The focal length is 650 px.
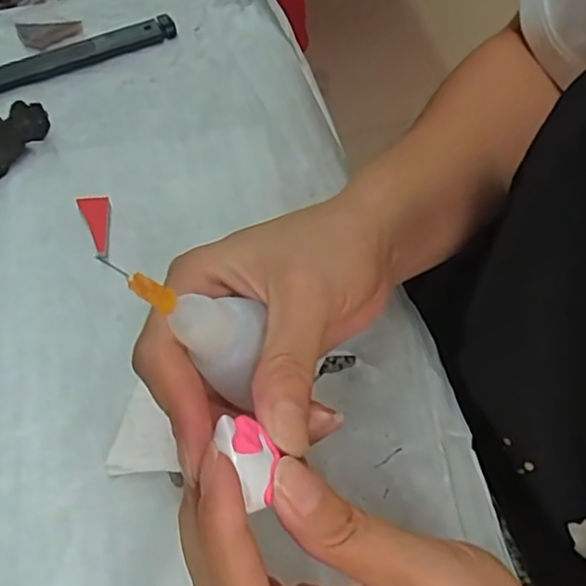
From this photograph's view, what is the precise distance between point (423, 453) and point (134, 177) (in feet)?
0.649

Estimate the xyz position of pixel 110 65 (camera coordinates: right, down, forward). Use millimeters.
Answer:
(-106, -132, 370)

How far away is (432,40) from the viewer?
1934 millimetres

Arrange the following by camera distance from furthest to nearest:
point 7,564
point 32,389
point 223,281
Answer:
point 32,389, point 7,564, point 223,281

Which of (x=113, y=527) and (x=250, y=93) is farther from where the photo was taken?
(x=250, y=93)

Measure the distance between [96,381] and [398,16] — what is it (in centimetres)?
172.3

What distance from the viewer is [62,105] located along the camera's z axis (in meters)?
0.361

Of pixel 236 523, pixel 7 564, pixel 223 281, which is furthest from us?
pixel 7 564

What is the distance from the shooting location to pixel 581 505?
0.256 meters

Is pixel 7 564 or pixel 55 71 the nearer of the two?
pixel 7 564

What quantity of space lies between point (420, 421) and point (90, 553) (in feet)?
0.485

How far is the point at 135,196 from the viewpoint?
0.331m

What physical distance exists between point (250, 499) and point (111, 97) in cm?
26.8

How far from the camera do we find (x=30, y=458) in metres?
0.269

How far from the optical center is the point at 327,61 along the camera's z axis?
157.4cm

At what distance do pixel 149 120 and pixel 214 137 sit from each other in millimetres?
39

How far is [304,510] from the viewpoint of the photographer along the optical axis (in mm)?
175

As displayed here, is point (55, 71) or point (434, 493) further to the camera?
point (55, 71)

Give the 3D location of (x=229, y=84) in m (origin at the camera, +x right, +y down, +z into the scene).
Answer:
(-0.036, -0.118, 0.367)

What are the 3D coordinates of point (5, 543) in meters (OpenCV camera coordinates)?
(-0.116, 0.101, 0.251)

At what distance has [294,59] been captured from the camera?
382mm

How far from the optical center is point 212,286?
20.7 centimetres

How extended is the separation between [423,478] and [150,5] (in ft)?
1.014
